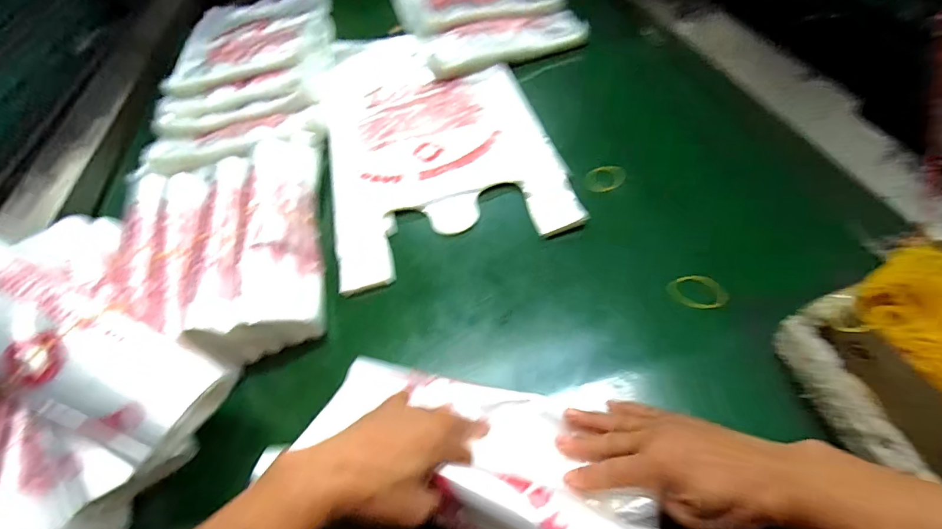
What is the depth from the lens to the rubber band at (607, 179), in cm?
55.5
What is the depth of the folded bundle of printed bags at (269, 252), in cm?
55.1
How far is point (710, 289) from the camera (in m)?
0.447
